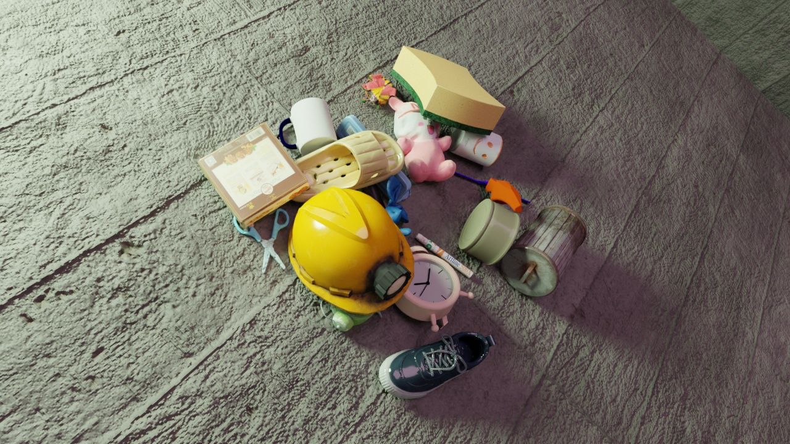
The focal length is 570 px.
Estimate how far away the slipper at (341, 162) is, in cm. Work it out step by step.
Edge pixels: (292, 199), (404, 161)
True span parallel to the image plane ≈ 22.9 cm
Span in the image = √((404 - 292)² + (199 - 161)²) = 118 px
Depth = focal length · true span / span in the image = 570 · 22.9 / 118 = 110.6 cm
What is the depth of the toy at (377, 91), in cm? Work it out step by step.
Edge pixels: (363, 88), (396, 88)
True span parallel to the image plane ≈ 7.8 cm
Span in the image = 396 - 363 = 33 px
Depth = focal length · true span / span in the image = 570 · 7.8 / 33 = 134.7 cm
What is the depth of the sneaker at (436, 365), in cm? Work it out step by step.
Edge pixels: (380, 383), (494, 342)
True span parallel to the image plane ≈ 22.2 cm
Span in the image = √((494 - 380)² + (383 - 342)²) = 121 px
Depth = focal length · true span / span in the image = 570 · 22.2 / 121 = 104.6 cm
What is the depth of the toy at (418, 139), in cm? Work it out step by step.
Edge pixels: (396, 96), (425, 181)
True span parallel to the image plane ≈ 20.5 cm
Span in the image = √((425 - 396)² + (181 - 96)²) = 90 px
Depth = focal length · true span / span in the image = 570 · 20.5 / 90 = 129.8 cm
